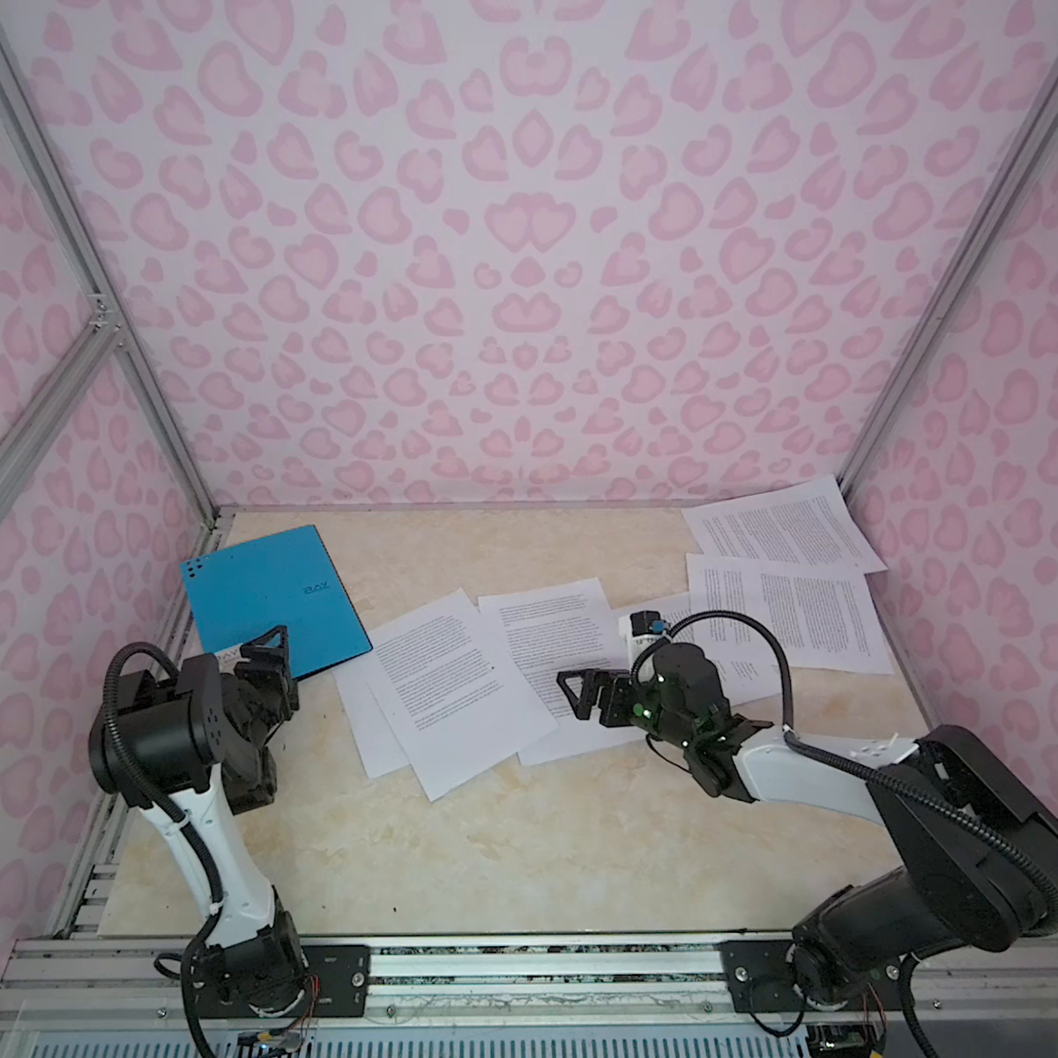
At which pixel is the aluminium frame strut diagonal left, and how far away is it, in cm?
(43, 417), 78.7 cm
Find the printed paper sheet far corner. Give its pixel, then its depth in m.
(738, 526), 1.206 m
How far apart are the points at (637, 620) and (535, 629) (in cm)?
26.0
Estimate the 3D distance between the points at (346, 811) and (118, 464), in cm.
62.0
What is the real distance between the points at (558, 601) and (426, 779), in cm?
36.4
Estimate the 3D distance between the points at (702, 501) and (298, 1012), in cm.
101.7
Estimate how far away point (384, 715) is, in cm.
96.3
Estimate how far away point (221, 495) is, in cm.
125.6
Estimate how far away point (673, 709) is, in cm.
73.3
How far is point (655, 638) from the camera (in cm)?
81.2
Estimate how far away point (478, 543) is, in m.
1.186
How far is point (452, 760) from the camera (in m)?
0.915
